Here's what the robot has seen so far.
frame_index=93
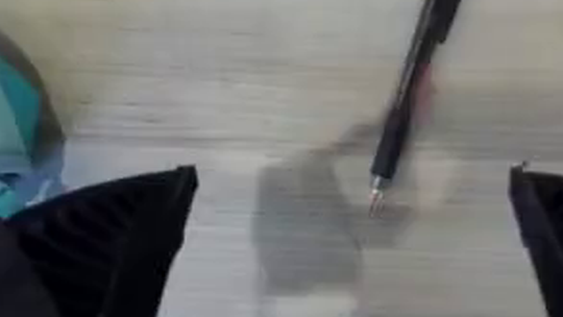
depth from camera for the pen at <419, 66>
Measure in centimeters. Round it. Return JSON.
{"answer_cm": 34}
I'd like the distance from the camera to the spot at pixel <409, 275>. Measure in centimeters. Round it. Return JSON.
{"answer_cm": 35}
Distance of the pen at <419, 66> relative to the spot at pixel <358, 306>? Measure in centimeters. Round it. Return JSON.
{"answer_cm": 12}
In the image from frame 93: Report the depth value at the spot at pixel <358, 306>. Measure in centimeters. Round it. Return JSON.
{"answer_cm": 36}
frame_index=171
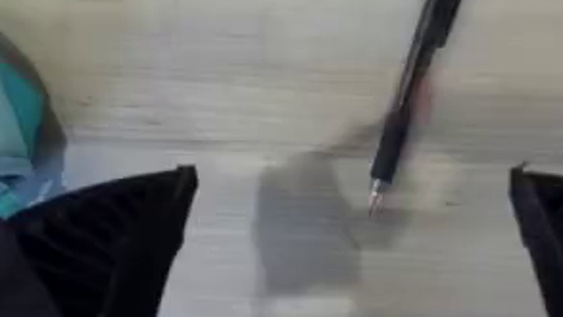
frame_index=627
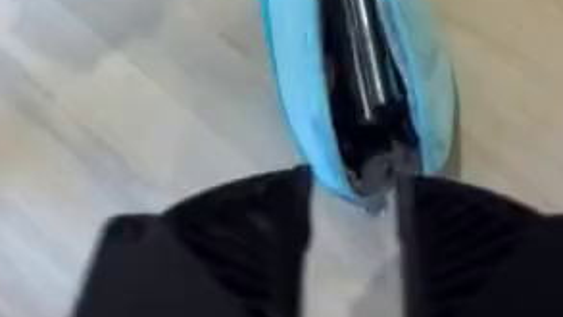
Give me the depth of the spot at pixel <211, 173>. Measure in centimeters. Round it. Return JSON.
{"answer_cm": 41}
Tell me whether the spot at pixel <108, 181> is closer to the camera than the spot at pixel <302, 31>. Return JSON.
{"answer": false}
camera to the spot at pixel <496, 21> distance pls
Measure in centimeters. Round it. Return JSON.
{"answer_cm": 40}
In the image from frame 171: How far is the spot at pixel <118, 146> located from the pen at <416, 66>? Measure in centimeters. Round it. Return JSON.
{"answer_cm": 16}
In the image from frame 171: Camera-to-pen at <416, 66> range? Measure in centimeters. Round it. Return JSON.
{"answer_cm": 35}
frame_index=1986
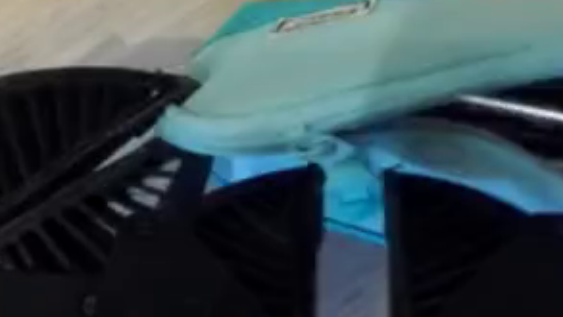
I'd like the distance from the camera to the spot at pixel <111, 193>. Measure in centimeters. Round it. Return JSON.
{"answer_cm": 21}
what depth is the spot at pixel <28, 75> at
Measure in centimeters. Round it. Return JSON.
{"answer_cm": 21}
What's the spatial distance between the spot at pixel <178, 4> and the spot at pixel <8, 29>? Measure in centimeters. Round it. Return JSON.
{"answer_cm": 8}
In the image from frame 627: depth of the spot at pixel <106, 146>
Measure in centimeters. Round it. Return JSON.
{"answer_cm": 43}
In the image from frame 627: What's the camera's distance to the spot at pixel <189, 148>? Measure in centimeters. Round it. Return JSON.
{"answer_cm": 42}
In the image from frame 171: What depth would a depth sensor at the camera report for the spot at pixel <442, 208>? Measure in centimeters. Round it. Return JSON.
{"answer_cm": 35}
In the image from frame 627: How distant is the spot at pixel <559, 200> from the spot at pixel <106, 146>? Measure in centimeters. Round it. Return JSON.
{"answer_cm": 26}
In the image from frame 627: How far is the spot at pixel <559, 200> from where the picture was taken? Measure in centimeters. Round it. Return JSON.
{"answer_cm": 37}
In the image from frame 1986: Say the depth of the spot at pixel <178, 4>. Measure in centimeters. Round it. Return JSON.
{"answer_cm": 28}
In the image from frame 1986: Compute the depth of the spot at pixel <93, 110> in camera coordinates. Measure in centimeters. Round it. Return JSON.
{"answer_cm": 21}
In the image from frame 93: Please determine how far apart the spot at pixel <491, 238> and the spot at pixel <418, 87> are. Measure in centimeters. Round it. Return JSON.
{"answer_cm": 8}
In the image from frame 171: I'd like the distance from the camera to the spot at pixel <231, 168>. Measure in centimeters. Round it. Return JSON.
{"answer_cm": 36}
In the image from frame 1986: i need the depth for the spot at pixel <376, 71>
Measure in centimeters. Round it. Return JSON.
{"answer_cm": 19}
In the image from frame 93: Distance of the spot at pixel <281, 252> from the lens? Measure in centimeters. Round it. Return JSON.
{"answer_cm": 36}
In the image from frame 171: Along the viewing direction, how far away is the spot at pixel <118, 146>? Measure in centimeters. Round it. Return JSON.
{"answer_cm": 37}
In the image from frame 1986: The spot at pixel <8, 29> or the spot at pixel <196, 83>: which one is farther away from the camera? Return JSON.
{"answer": "spot at pixel <8, 29>"}
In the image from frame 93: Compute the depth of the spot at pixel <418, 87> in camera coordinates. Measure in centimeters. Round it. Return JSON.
{"answer_cm": 35}
